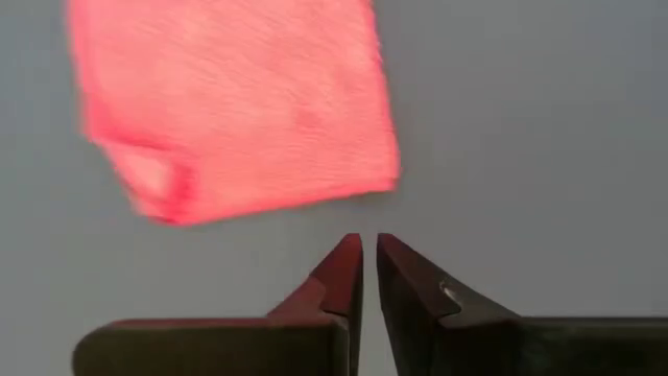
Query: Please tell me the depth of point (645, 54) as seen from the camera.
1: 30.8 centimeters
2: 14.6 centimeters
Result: 2: 14.6 centimeters
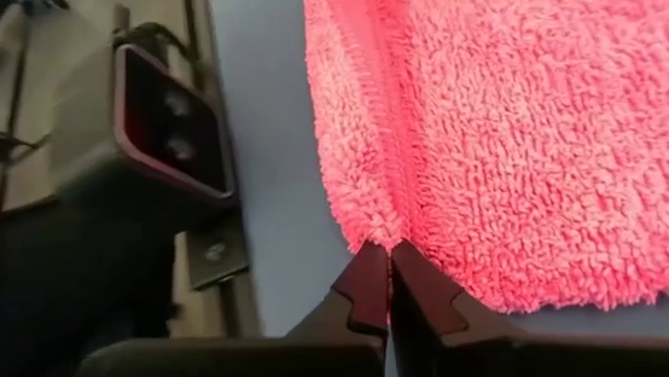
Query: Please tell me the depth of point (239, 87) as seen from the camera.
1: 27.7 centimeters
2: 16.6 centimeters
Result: 2: 16.6 centimeters
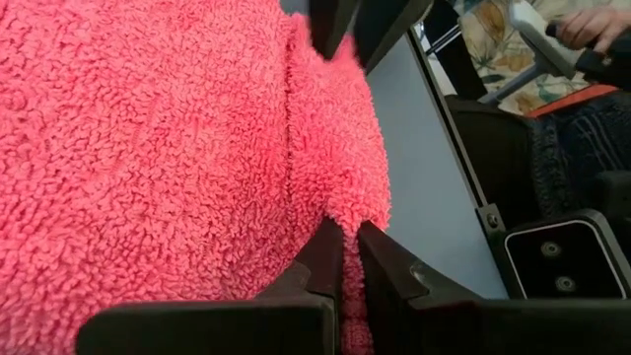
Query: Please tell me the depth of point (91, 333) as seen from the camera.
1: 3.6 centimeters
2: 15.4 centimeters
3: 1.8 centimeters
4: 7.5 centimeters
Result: 1: 3.6 centimeters
